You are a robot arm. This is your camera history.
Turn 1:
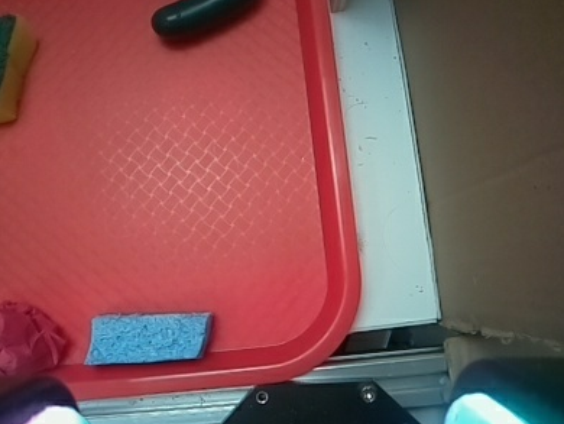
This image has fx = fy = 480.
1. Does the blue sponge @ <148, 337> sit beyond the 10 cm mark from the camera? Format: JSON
{"estimate": true}
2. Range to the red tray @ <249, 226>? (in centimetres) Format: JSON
{"estimate_cm": 30}
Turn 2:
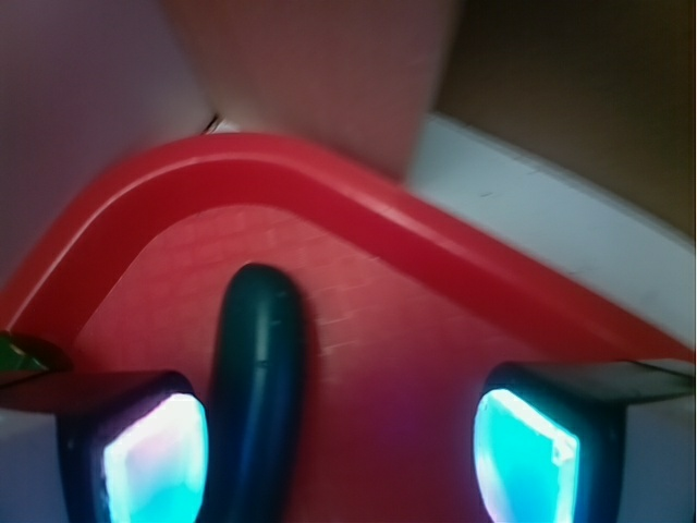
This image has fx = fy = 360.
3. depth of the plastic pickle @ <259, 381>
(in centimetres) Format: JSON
{"estimate_cm": 9}
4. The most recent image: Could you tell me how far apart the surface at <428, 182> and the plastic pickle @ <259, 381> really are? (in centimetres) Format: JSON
{"estimate_cm": 8}
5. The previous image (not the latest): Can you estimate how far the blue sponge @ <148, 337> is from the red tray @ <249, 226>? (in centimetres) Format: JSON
{"estimate_cm": 9}
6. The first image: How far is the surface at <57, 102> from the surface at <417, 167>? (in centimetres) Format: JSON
{"estimate_cm": 23}
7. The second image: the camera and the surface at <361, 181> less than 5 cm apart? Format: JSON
{"estimate": false}
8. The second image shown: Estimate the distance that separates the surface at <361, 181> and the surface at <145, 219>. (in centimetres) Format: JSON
{"estimate_cm": 7}
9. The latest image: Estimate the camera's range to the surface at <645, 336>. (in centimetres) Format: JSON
{"estimate_cm": 9}
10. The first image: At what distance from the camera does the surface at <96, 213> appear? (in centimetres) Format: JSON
{"estimate_cm": 29}
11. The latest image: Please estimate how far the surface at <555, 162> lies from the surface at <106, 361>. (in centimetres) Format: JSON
{"estimate_cm": 17}
